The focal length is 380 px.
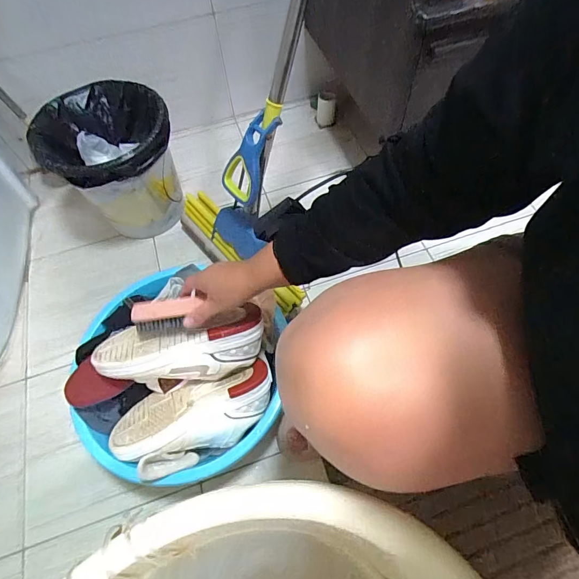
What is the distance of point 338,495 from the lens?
0.339 meters

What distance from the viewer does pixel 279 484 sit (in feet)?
1.166

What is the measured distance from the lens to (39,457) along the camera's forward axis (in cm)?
70.3

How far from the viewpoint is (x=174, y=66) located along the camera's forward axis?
1034 mm

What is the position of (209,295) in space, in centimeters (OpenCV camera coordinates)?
(-11.1, 0.8, 52.8)

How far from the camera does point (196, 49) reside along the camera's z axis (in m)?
0.985

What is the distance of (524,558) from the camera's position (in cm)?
58.5

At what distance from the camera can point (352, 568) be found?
43.6cm

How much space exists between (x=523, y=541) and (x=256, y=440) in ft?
1.448

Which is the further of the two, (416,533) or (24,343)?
(24,343)

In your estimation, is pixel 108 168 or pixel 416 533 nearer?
pixel 416 533

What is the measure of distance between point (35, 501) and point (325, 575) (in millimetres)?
528

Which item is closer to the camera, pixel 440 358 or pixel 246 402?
pixel 440 358

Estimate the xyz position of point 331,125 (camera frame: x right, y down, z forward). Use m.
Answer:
(0.117, -0.463, 1.057)

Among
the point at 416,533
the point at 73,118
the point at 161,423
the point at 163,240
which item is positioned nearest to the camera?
the point at 416,533

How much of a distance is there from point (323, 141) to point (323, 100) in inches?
4.08

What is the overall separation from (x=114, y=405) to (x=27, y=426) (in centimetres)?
25.3

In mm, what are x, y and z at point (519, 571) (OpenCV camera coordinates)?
(344, 421, 579)

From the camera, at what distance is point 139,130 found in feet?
2.793

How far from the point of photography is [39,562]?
624 mm

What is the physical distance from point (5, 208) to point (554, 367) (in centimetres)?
103.0

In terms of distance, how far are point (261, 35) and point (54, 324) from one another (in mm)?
866

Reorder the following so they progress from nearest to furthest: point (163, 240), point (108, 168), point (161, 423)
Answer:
point (161, 423) → point (108, 168) → point (163, 240)
